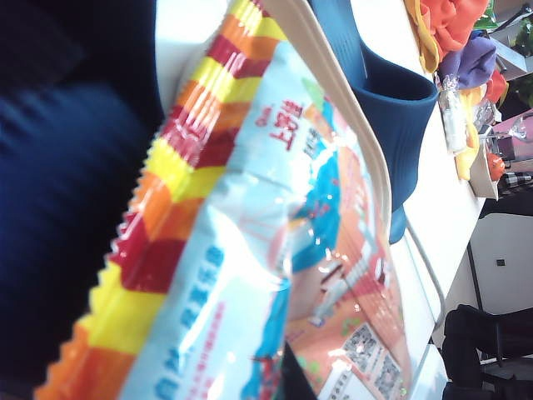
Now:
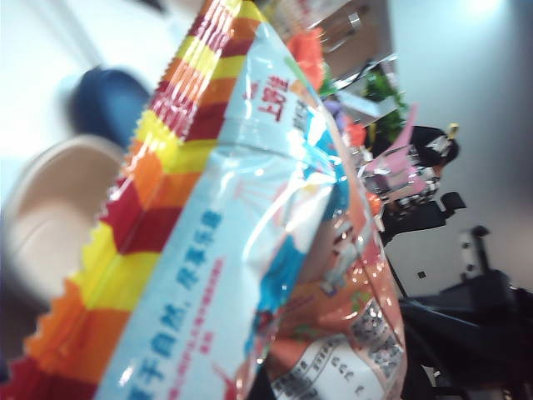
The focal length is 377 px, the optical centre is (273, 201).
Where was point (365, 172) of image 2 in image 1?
[491, 132]
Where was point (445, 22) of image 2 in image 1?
out of view
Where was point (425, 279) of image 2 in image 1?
[503, 268]
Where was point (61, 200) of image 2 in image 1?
hidden
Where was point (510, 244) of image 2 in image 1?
out of view
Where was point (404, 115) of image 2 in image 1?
out of view
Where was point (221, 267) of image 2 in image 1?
moved
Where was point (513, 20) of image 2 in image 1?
out of view
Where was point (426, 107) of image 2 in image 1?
out of view
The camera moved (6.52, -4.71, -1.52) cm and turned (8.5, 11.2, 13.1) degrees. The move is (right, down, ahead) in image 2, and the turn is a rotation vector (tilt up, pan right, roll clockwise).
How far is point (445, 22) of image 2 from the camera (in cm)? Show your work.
Same point in image 1: out of view, so can't triangulate
Estimated depth ≈ 327.1 cm
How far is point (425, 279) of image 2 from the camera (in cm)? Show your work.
Same point in image 1: (503, 268)
Lens distortion: small
Without the rotation = (503, 268) rotated by (-8.5, -11.2, -13.1) degrees = (431, 275)
Disparity in x = 431 - 425 = 6 px, too small to triangulate
Estimated depth ≈ 426.7 cm
